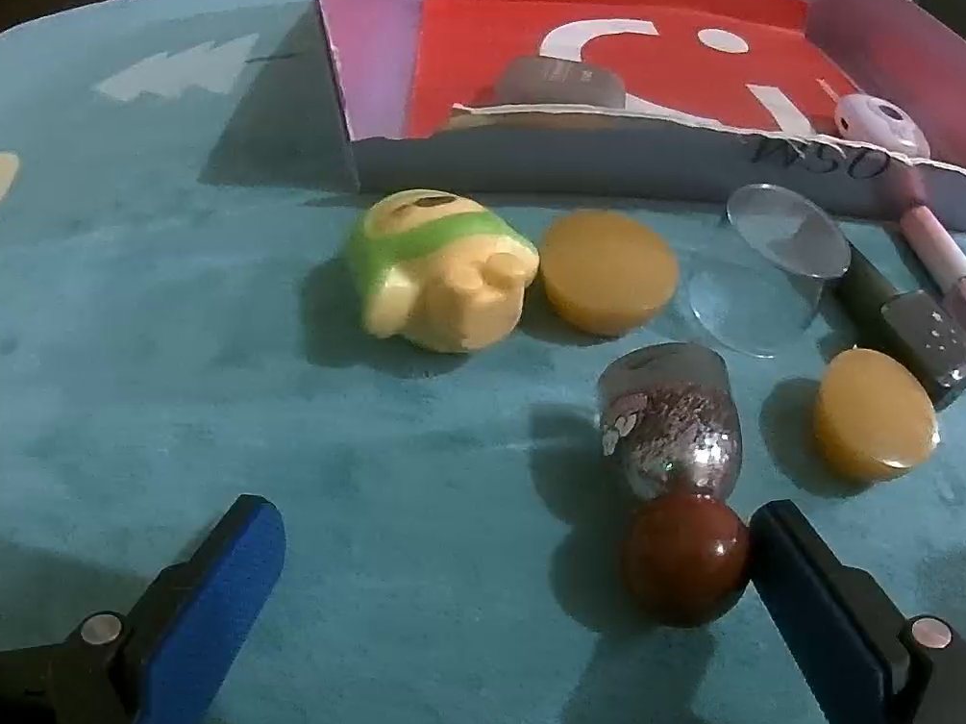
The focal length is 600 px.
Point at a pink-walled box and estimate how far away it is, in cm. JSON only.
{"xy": [731, 39], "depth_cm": 31.5}
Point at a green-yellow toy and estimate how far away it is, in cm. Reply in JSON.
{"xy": [443, 274], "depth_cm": 12.7}
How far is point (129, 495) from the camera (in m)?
0.115
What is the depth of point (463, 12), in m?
0.301
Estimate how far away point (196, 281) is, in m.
0.159
